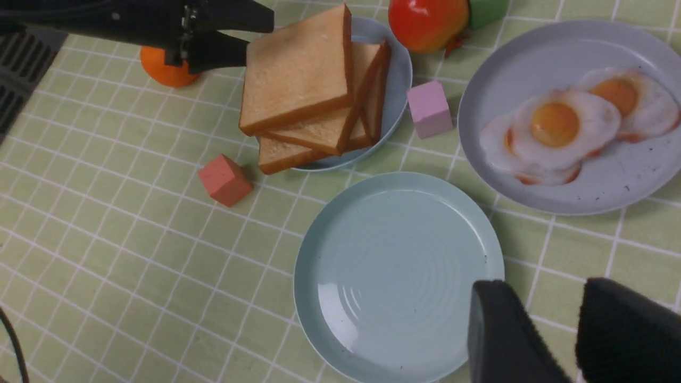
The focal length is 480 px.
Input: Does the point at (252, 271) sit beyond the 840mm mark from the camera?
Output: no
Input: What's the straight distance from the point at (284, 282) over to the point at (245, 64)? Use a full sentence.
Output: Measured in 3D, the distance from the point at (284, 282) to the point at (245, 64) is 235mm.
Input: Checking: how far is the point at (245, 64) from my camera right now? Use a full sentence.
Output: The z-distance from the camera to the point at (245, 64) is 517mm.
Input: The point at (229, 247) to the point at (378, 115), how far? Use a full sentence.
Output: Measured point to point, the point at (229, 247) and the point at (378, 115) are 212mm apart.
